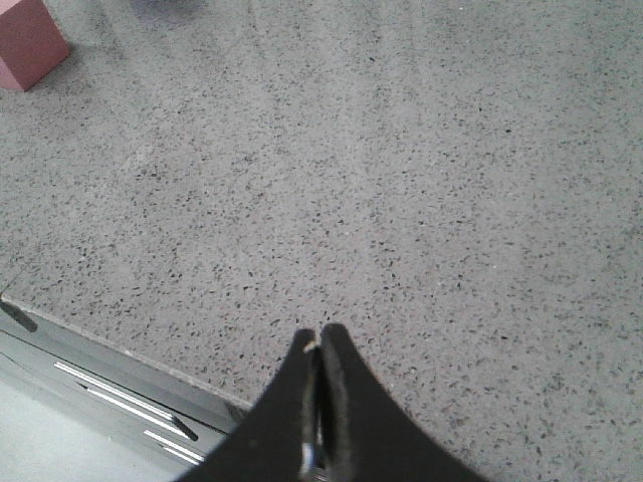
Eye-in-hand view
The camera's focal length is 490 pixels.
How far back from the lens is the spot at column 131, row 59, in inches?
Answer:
roughly 16.7 inches
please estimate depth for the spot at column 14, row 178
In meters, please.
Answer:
roughly 0.347 meters
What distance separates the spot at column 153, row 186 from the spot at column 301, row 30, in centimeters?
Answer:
roughly 19.3 centimeters
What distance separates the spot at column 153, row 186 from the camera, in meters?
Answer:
roughly 0.321 meters
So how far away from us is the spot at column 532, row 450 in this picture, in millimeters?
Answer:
roughly 190 millimeters
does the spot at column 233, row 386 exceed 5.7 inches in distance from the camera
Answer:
yes
